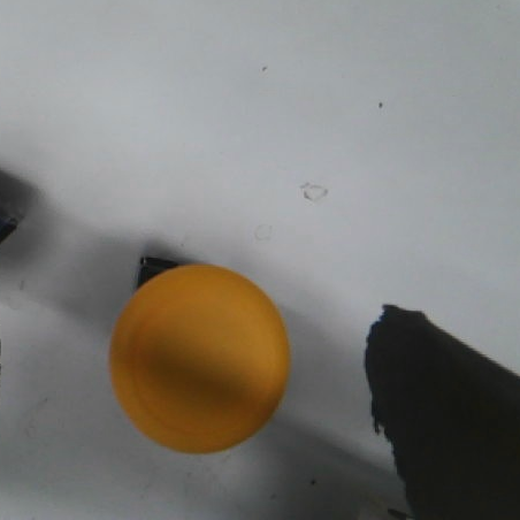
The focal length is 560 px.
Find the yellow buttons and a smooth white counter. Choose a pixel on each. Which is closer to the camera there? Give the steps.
Yellow buttons: pixel (200, 357), depth ~ 11.7 cm
Smooth white counter: pixel (219, 96), depth ~ 20.0 cm
Compare the depths: 11.7 < 20.0
Answer: yellow buttons
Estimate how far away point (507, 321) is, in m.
0.206
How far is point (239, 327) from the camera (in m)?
0.119
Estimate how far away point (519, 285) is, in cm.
20.7
